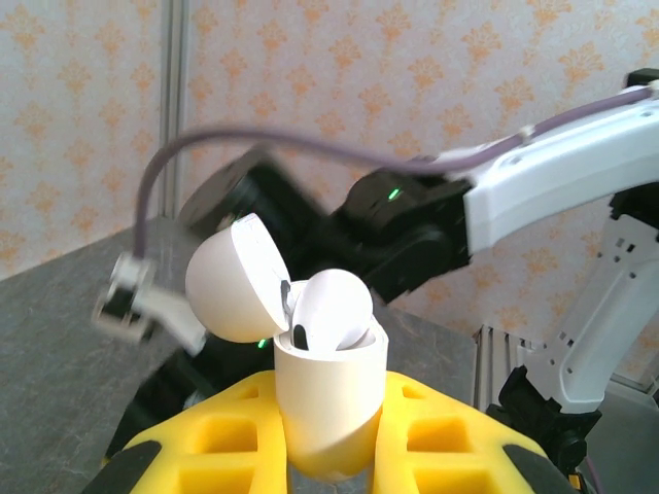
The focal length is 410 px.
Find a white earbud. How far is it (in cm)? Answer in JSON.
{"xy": [333, 311], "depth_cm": 7.3}
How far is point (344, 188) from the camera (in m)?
0.779
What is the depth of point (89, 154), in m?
0.710
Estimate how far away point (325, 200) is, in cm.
80.0
